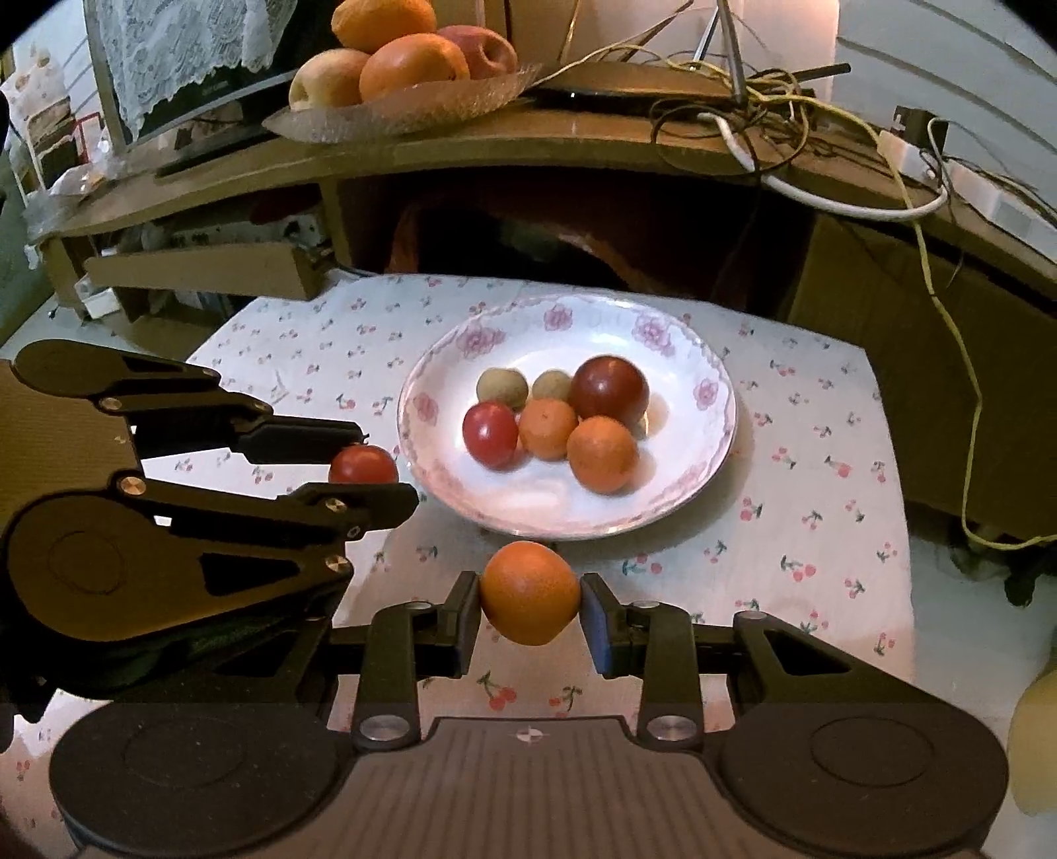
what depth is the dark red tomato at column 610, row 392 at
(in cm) About 24 cm
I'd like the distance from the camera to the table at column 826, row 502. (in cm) About 23 cm
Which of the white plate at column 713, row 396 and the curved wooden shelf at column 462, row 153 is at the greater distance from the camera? The curved wooden shelf
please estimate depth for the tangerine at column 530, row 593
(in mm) About 130 mm
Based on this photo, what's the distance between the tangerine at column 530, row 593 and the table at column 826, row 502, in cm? About 19 cm
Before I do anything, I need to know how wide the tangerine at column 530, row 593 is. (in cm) About 3 cm
